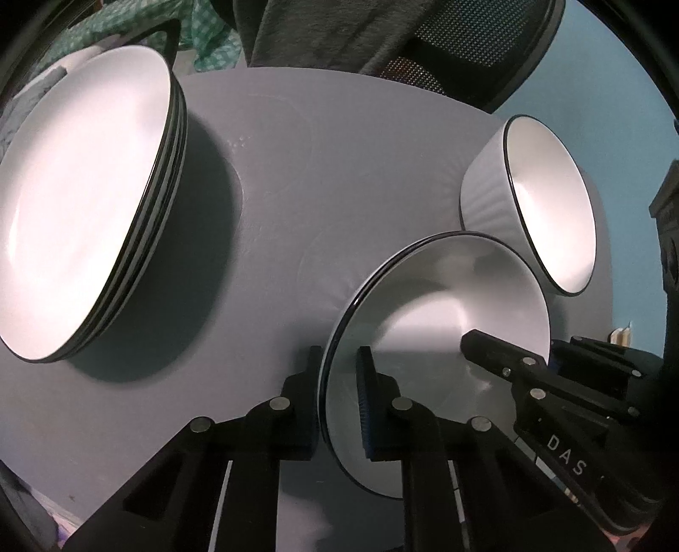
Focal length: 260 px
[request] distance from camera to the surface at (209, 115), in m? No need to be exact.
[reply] 0.11 m from the camera.
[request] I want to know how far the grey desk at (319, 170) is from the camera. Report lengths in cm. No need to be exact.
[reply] About 12 cm from the camera.
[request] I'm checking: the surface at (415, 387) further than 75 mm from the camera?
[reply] yep
